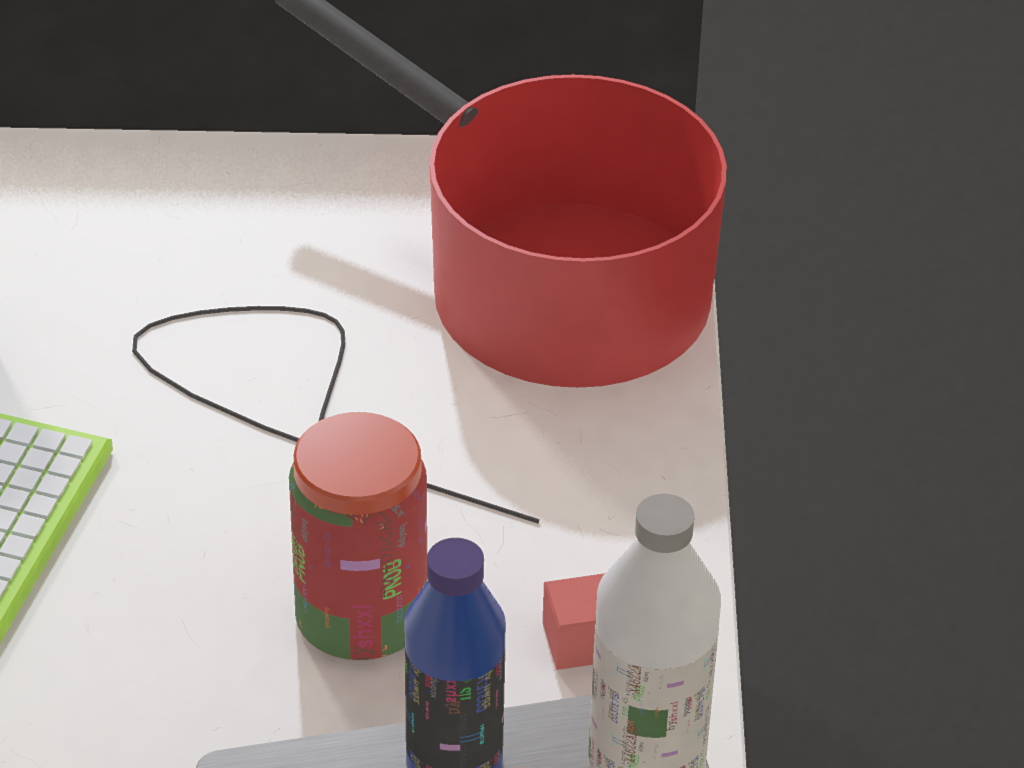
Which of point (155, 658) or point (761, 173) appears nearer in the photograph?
point (155, 658)

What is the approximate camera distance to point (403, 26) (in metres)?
2.428

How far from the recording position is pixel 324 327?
205.4cm

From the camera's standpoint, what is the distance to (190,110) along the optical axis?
2488mm

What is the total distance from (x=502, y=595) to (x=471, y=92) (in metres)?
0.709

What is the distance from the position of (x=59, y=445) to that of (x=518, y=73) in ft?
2.191

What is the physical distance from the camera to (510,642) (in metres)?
1.843

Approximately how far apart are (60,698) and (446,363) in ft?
1.248

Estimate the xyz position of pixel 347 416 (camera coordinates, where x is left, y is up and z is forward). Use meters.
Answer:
(0.098, -0.019, 1.783)

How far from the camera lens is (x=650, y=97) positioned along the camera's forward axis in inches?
81.48

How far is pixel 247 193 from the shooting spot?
2.158 meters

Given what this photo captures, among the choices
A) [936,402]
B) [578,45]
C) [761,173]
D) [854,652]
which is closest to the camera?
[578,45]

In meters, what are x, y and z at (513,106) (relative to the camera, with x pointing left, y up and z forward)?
(-0.001, 0.194, 2.081)

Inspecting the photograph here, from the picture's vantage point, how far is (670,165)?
2092 mm

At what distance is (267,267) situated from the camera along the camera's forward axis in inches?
82.63

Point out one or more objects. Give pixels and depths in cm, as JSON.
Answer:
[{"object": "block", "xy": [571, 619], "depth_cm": 180.4}, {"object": "jar", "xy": [357, 533], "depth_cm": 174.7}]

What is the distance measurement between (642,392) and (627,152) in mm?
196

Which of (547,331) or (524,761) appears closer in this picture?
(524,761)
